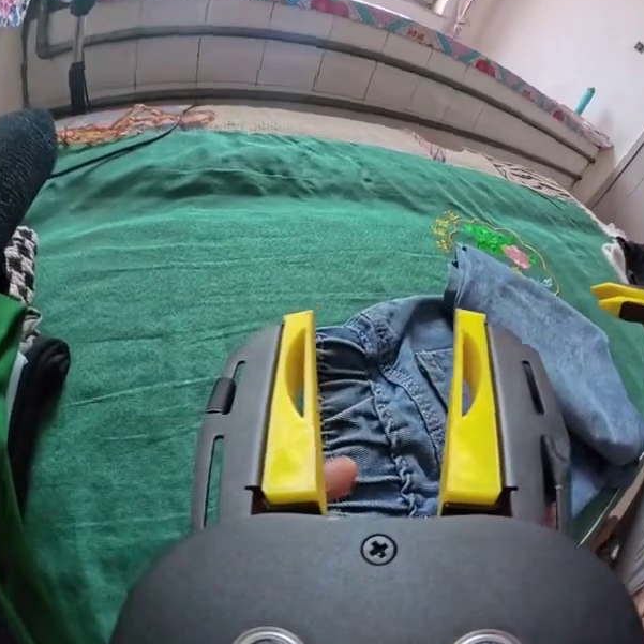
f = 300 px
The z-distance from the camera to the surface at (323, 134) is 31.5 inches.
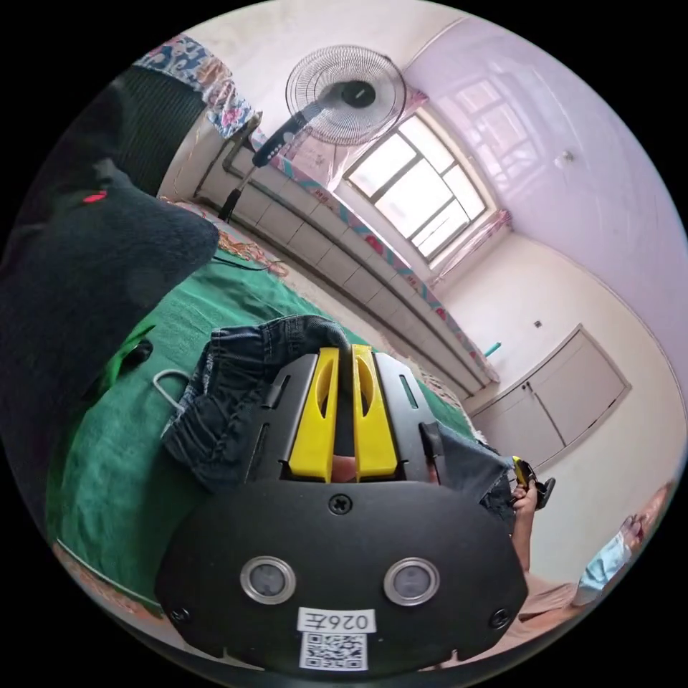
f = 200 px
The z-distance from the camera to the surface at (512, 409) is 104.5 inches.
